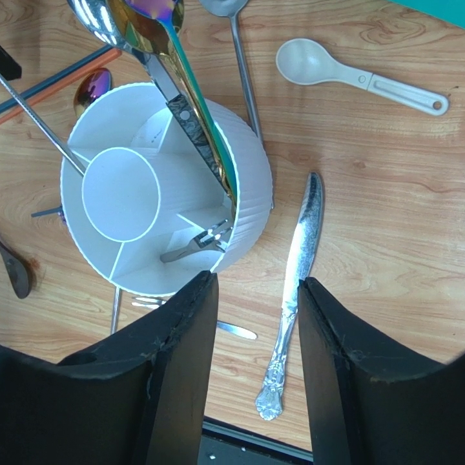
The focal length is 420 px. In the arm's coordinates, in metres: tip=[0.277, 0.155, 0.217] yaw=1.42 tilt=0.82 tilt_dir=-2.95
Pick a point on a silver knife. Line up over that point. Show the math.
Silver knife: at (307, 230)
Spot straight below the gripper: (347, 222)
Error right in the image ≈ -0.032 m
Error up in the image ≈ -0.007 m
Image right, in the arm's axes = (cos(yaw), sin(yaw)) = (cos(1.42), sin(1.42)) = (0.150, 0.989)
Image up, in the arm's axes = (-sin(yaw), cos(yaw)) = (-0.989, 0.150)
Move = error right × image right + error up × image up = -0.032 × (0.150, 0.989) + (-0.007) × (-0.989, 0.150) = (0.002, -0.033) m
New position = tip + move = (0.277, 0.155) + (0.002, -0.033) = (0.279, 0.122) m
Length of the move = √(0.002² + (-0.033)²) = 0.033 m
Lined up before the move (within 0.02 m)? 0.033 ≥ 0.02, so no
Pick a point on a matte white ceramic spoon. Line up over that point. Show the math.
Matte white ceramic spoon: at (307, 65)
Spot straight below the gripper: (347, 222)
Error right in the image ≈ -0.029 m
Error up in the image ≈ 0.123 m
Image right, in the arm's axes = (cos(yaw), sin(yaw)) = (cos(1.42), sin(1.42)) = (0.150, 0.989)
Image up, in the arm's axes = (-sin(yaw), cos(yaw)) = (-0.989, 0.150)
Move = error right × image right + error up × image up = -0.029 × (0.150, 0.989) + 0.123 × (-0.989, 0.150) = (-0.126, -0.010) m
New position = tip + move = (0.277, 0.155) + (-0.126, -0.010) = (0.151, 0.145) m
Length of the move = √((-0.126)² + (-0.010)²) = 0.126 m
Lined up before the move (within 0.02 m)? 0.126 ≥ 0.02, so no
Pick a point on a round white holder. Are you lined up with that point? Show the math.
Round white holder: at (126, 121)
Spot straight below the gripper: (347, 222)
Error right in the image ≈ -0.172 m
Error up in the image ≈ 0.085 m
Image right, in the arm's axes = (cos(yaw), sin(yaw)) = (cos(1.42), sin(1.42)) = (0.150, 0.989)
Image up, in the arm's axes = (-sin(yaw), cos(yaw)) = (-0.989, 0.150)
Move = error right × image right + error up × image up = -0.172 × (0.150, 0.989) + 0.085 × (-0.989, 0.150) = (-0.110, -0.157) m
New position = tip + move = (0.277, 0.155) + (-0.110, -0.157) = (0.167, -0.002) m
Length of the move = √((-0.110)² + (-0.157)²) = 0.192 m
Lined up (within 0.02 m)? 0.192 ≥ 0.02, so no
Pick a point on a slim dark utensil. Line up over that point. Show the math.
Slim dark utensil: at (18, 270)
Spot straight below the gripper: (347, 222)
Error right in the image ≈ -0.363 m
Error up in the image ≈ -0.061 m
Image right, in the arm's axes = (cos(yaw), sin(yaw)) = (cos(1.42), sin(1.42)) = (0.150, 0.989)
Image up, in the arm's axes = (-sin(yaw), cos(yaw)) = (-0.989, 0.150)
Move = error right × image right + error up × image up = -0.363 × (0.150, 0.989) + (-0.061) × (-0.989, 0.150) = (0.006, -0.368) m
New position = tip + move = (0.277, 0.155) + (0.006, -0.368) = (0.283, -0.213) m
Length of the move = √(0.006² + (-0.368)²) = 0.368 m
Lined up before the move (within 0.02 m)? 0.368 ≥ 0.02, so no
